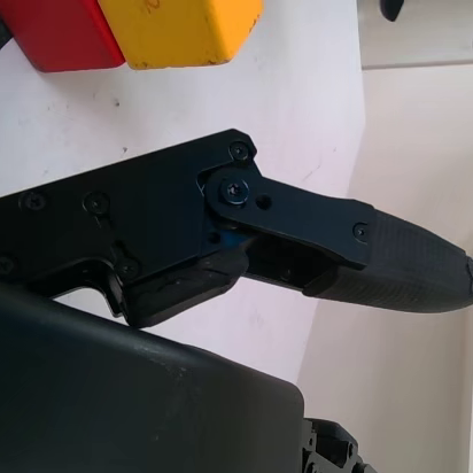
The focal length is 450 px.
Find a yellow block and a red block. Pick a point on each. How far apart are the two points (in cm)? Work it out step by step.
Yellow block: at (159, 33), depth ≈ 16.5 cm
Red block: at (64, 35), depth ≈ 17.6 cm
Difference in the image plane ≈ 4.0 cm
Depth difference = 17.6 − 16.5 = 1.1 cm
Distance = √(difference in the image plane² + depth difference²) = √(4.0² + 1.1²) = 4.1 cm
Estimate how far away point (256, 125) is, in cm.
43.3
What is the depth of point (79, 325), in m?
0.06
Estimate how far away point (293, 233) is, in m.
0.09
